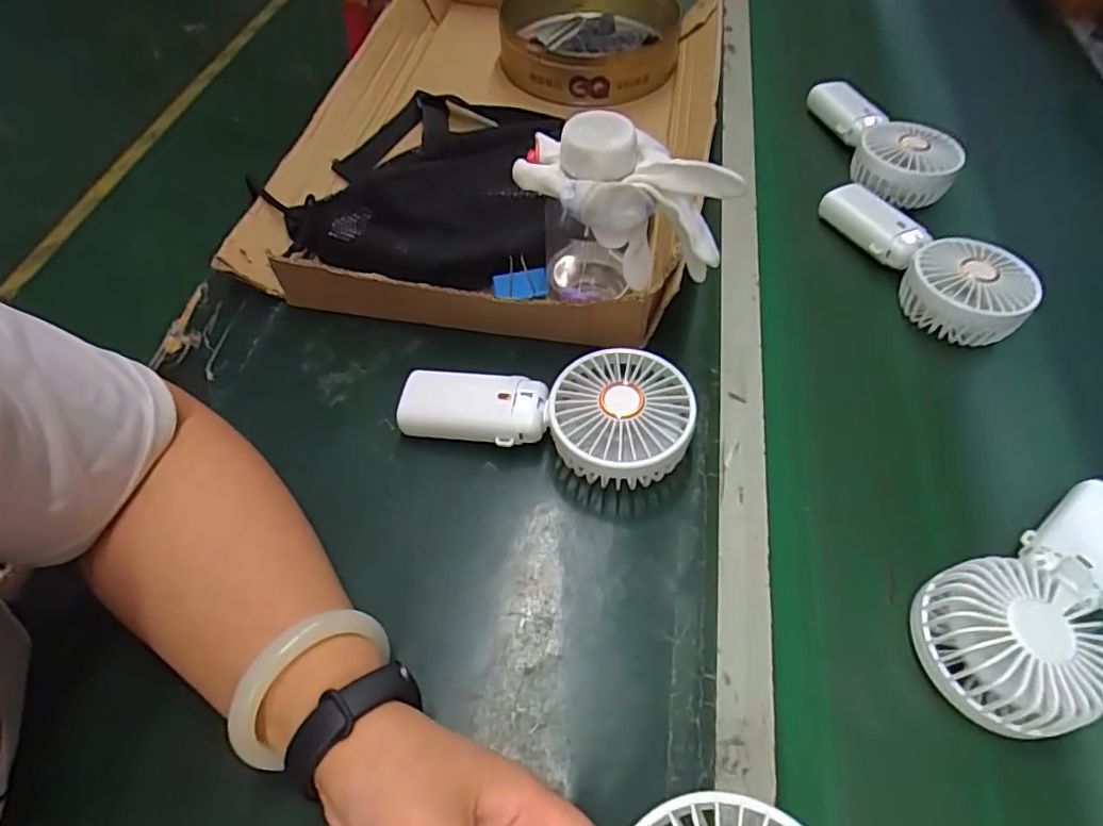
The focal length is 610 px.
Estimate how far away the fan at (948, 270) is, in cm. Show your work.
Edge pixels: (819, 203), (1039, 305)
Actual span ≈ 19.9 cm
Span in the image = √((1039 − 819)² + (305 − 203)²) = 242 px
Distance = focal length × actual span / span in the image = 610 × 19.9 / 242 = 50.2 cm
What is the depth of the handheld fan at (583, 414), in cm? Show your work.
Edge pixels: (409, 373), (688, 445)
Actual span ≈ 18.7 cm
Span in the image = √((688 − 409)² + (445 − 373)²) = 288 px
Distance = focal length × actual span / span in the image = 610 × 18.7 / 288 = 39.6 cm
